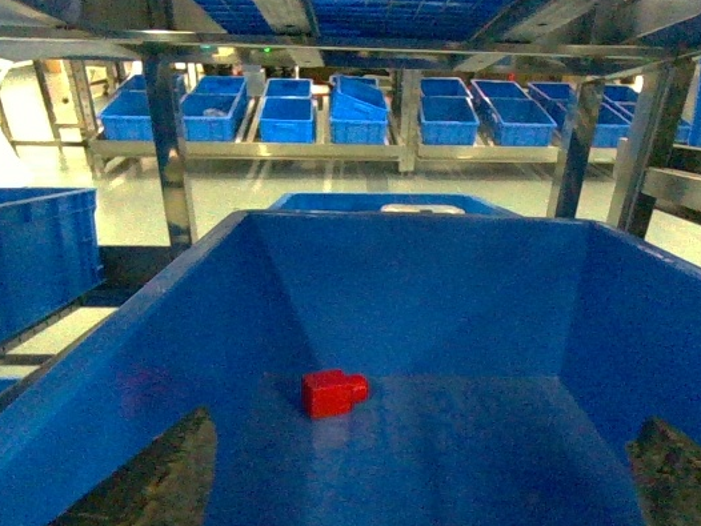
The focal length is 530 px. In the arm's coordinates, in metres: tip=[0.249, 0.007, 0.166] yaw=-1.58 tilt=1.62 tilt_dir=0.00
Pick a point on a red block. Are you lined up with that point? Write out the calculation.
Red block: pixel (335, 392)
Spot straight below the gripper: below the picture
Offset right in the picture ≈ -0.048 m
Offset up in the picture ≈ 0.308 m
Picture right, in the arm's axes = (cos(yaw), sin(yaw)) = (cos(-1.58), sin(-1.58)) = (-0.009, -1.000)
Picture up, in the arm's axes = (-sin(yaw), cos(yaw)) = (1.000, -0.009)
Move = offset right × picture right + offset up × picture up = -0.048 × (-0.009, -1.000) + 0.308 × (1.000, -0.009) = (0.308, 0.045) m
New position = tip + move = (0.249, 0.007) + (0.308, 0.045) = (0.557, 0.052) m
Distance to move = √(0.308² + 0.045²) = 0.311 m
Lined up (within 0.02 m)? 0.311 ≥ 0.02, so no
